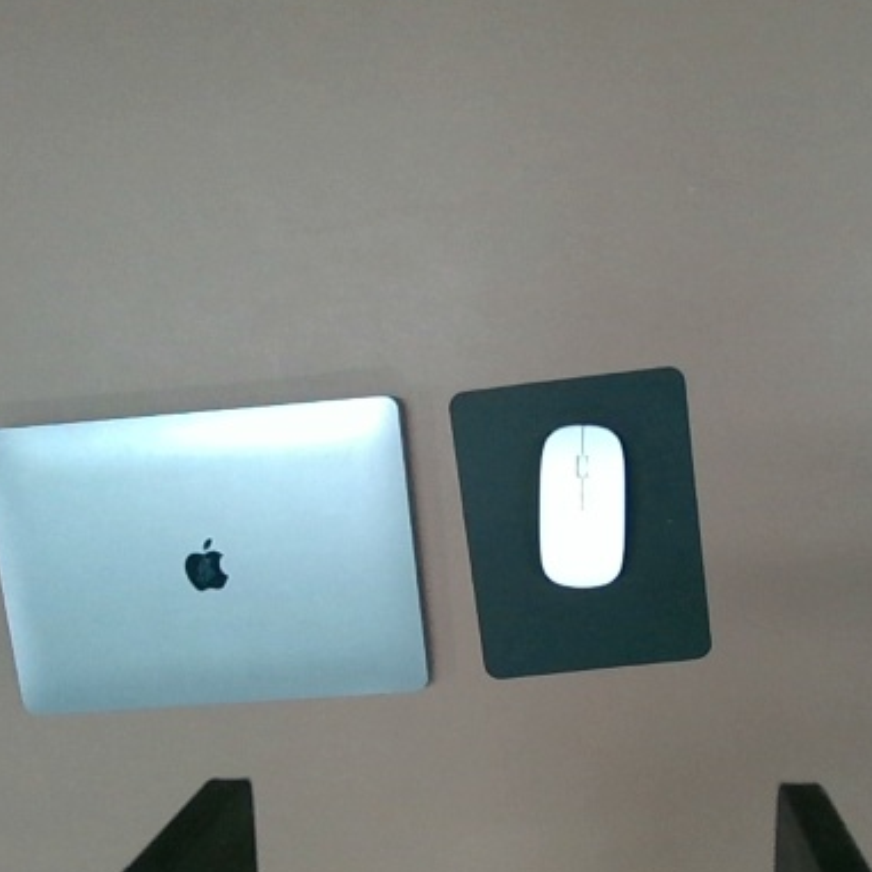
Can I get the width of the silver laptop?
20.9 centimetres or so.

Grasp planning: width of the white mouse?
It's about 5.7 centimetres across.

Work out how long the silver laptop is.
30.6 centimetres or so.

Okay, and how long is the white mouse?
11.2 centimetres, roughly.

The white mouse — depth?
Depth: 60.9 centimetres.

Need depth of the silver laptop from the camera.
Around 63.3 centimetres.

